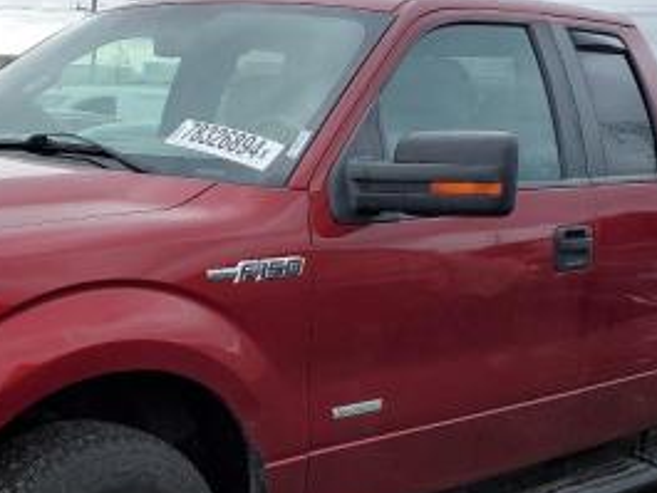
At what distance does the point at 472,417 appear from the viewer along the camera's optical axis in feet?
12.4

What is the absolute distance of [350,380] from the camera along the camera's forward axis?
3354 millimetres

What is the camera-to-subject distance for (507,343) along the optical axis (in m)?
3.85

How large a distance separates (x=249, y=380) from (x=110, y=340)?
0.45m

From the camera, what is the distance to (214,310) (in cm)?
299

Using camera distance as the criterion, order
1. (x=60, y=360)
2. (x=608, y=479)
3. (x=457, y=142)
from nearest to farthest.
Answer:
(x=60, y=360) → (x=457, y=142) → (x=608, y=479)

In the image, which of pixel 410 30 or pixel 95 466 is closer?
pixel 95 466

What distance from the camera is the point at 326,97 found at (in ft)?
11.4

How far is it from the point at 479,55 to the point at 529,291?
0.73 metres

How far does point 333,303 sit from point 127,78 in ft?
3.52

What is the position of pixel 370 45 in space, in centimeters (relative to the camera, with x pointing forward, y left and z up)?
(361, -11, 54)

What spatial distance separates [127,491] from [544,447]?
1.77 metres

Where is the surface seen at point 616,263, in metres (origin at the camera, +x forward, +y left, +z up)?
(4.27, -0.91, -0.06)

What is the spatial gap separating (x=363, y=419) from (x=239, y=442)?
0.42 metres

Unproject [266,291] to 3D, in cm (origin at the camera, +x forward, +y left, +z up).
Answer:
(310, 15, -11)

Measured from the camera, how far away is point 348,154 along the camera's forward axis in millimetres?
3371

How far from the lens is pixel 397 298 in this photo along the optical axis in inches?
136

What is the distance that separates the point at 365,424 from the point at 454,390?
0.38 meters

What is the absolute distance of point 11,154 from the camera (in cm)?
347

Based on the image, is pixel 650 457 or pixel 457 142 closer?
pixel 457 142

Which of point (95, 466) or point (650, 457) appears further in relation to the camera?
point (650, 457)

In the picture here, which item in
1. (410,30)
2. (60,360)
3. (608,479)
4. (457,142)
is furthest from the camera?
(608,479)

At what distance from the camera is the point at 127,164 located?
3.34 metres
